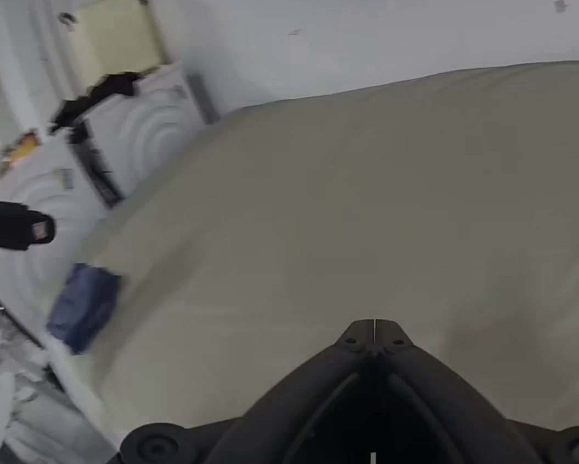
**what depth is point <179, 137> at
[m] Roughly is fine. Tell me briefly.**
Looks like 1.38m.

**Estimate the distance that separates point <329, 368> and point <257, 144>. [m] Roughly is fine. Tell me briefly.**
Just about 0.86m.

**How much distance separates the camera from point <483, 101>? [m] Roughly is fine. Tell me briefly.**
Estimated at 0.56m.

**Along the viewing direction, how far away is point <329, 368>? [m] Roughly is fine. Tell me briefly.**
0.08m.

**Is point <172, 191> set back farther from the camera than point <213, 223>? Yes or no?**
yes

